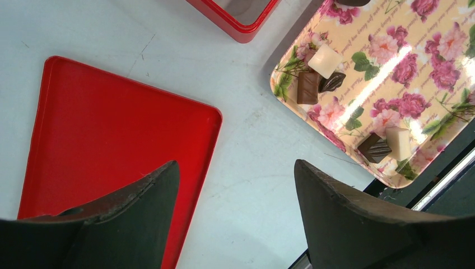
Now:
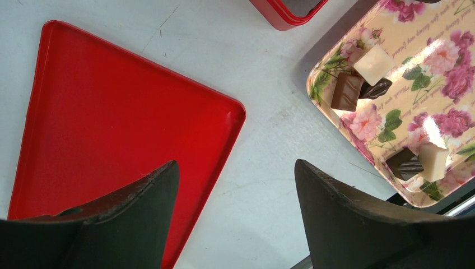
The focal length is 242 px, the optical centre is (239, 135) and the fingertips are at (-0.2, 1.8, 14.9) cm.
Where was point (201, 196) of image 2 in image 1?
[191, 201]
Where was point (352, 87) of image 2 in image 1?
[310, 82]
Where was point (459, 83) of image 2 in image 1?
[404, 69]
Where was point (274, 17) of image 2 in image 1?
[232, 30]
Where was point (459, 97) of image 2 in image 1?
[408, 81]
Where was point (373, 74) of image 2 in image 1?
[325, 69]
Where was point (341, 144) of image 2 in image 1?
[313, 136]
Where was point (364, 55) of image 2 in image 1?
[315, 54]
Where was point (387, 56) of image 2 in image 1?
[336, 53]
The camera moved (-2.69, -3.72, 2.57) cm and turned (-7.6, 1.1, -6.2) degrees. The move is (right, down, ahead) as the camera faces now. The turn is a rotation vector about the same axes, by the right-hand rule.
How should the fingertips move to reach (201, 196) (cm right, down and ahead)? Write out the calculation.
Same point in image 1: (191, 201)
Lens distortion: small
Corrected for the turn = (191, 201) rotated by (7.6, -1.1, 6.2) degrees = (182, 162)
Disparity in y = 162 - 196 = -34 px
Pixels from centre = 162 - 135 = 27 px
Depth = (focal length * move down - pixels from centre * move ahead) / disparity = (242 * (-3.72) - 27 * 2.57) / (-34) = (-900.24 - 69.39) / (-34) = -969.63 / (-34) = 28.5 cm
Right of the camera = (x - centre x) * depth / focal length = (201 - 239) * 28.5 / 242 = -4.5 cm
Down from the camera = (y - centre y) * depth / focal length = (196 - 135) * 28.5 / 242 = 7.2 cm
Offset = (right, down, depth) - fingertips = (-4.5, 7.2, 28.5) - (-0.2, 1.8, 14.9) = (-4.3, 5.4, 13.6) cm
Between the fingers? no
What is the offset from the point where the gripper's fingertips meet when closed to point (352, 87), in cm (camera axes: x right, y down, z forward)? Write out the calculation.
Same point in image 1: (310, 82)
Lens distortion: small
Corrected for the turn = (310, 82) rotated by (7.6, -1.1, 6.2) degrees = (315, 56)
Disparity in x = 315 - 352 = -37 px
Pixels from centre = 315 - 239 = 76 px
Depth = (focal length * move right - pixels from centre * move ahead) / disparity = (242 * (-2.69) - 76 * 2.57) / (-37) = (-650.98 - 195.32) / (-37) = -846.3 / (-37) = 22.9 cm
Right of the camera = (x - centre x) * depth / focal length = (352 - 239) * 22.9 / 242 = 10.7 cm
Down from the camera = (y - centre y) * depth / focal length = (87 - 135) * 22.9 / 242 = -4.5 cm
Offset = (right, down, depth) - fingertips = (10.7, -4.5, 22.9) - (-0.2, 1.8, 14.9) = (10.9, -6.3, 8.0) cm
Between the fingers? no
